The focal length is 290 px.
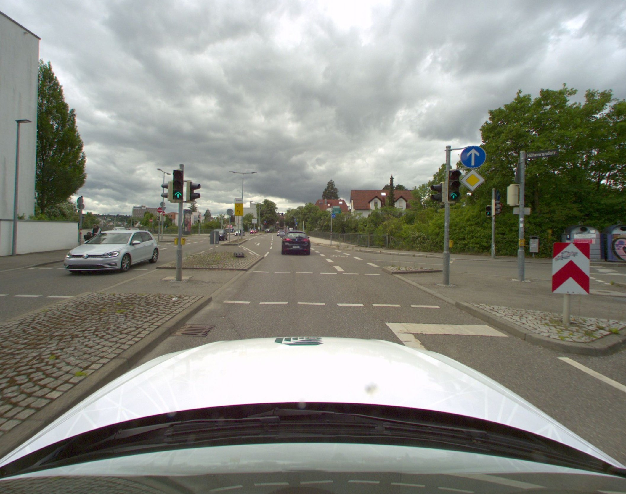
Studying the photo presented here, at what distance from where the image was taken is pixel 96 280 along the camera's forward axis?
782 cm

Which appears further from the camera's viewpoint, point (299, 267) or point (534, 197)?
point (534, 197)

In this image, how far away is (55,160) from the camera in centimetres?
1623

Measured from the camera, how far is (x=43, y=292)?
639 cm

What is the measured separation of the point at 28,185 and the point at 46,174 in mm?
1281

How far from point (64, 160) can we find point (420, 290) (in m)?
21.4

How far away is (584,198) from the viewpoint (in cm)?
1592

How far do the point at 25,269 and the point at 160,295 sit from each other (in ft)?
27.3

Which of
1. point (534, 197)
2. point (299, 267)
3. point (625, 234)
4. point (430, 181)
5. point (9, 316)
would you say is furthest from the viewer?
point (430, 181)

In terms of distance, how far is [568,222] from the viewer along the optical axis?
622 inches

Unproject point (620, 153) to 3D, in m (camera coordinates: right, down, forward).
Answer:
(14.60, -4.48, 14.47)

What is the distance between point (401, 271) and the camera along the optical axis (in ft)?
33.3

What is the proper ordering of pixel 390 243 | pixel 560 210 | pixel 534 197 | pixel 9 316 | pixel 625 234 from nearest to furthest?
pixel 9 316 < pixel 625 234 < pixel 560 210 < pixel 534 197 < pixel 390 243

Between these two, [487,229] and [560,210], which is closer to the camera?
[560,210]

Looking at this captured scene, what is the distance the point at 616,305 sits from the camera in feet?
20.1

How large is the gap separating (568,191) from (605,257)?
3453 millimetres

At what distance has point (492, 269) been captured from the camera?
12020 millimetres

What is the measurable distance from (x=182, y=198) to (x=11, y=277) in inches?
231

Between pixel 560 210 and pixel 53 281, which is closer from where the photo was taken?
pixel 53 281

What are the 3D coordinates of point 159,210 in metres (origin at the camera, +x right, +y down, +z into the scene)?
(-16.84, -4.00, 30.20)

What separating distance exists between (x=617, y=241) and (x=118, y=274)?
2022 centimetres

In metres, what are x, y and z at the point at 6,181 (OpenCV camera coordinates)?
(-16.37, -3.45, 14.10)

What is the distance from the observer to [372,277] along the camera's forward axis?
9.48m
